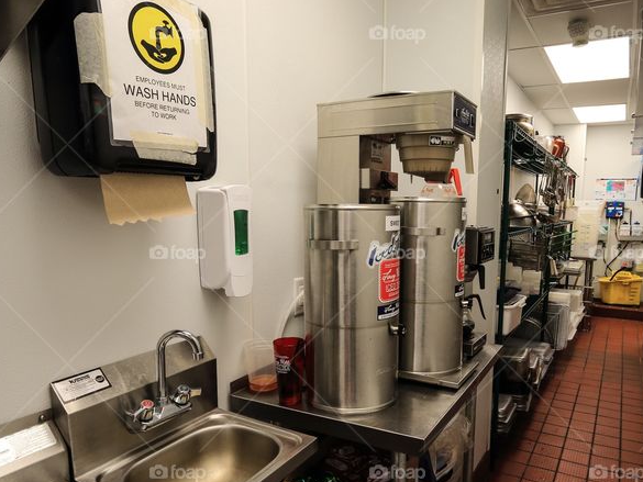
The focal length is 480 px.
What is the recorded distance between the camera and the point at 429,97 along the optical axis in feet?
4.88

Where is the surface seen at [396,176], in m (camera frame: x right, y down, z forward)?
(0.30, -0.25, 1.86)

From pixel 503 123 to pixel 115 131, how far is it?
6.84ft

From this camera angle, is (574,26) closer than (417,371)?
No

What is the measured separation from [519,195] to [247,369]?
2.51 meters

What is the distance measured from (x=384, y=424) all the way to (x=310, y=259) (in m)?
0.53

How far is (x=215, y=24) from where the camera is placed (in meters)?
1.48

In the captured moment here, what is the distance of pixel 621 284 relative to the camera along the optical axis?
6.33 metres

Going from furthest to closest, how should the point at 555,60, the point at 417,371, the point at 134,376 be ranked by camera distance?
1. the point at 555,60
2. the point at 417,371
3. the point at 134,376

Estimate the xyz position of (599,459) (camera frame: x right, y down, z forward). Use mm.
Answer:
(1708, 1342, 2659)

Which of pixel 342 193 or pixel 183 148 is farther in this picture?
pixel 342 193

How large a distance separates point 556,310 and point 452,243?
293 centimetres

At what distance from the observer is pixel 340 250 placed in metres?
1.38

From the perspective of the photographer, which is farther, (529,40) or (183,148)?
(529,40)

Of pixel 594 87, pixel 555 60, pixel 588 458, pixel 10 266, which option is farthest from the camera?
pixel 594 87

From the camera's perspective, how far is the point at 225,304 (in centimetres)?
155

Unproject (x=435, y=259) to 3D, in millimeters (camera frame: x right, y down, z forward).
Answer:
(395, 66, 1590)

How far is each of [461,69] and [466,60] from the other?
0.04 metres

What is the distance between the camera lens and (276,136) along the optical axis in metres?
1.71

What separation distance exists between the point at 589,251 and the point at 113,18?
24.8 feet

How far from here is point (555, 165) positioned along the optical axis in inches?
160

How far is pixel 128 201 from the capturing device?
45.3 inches

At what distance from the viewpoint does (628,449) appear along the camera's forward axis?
275cm
